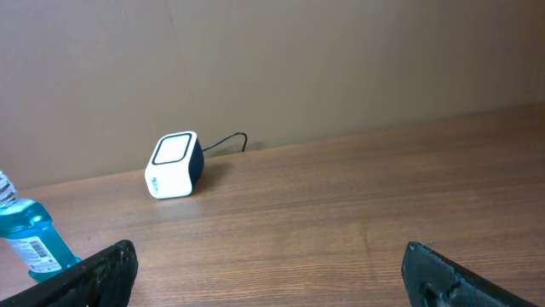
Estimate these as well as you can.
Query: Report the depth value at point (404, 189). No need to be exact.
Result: It's 0.41 m away.
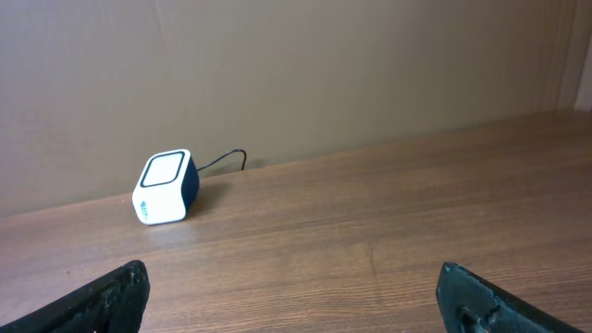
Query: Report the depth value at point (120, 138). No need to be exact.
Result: It's 0.62 m away.
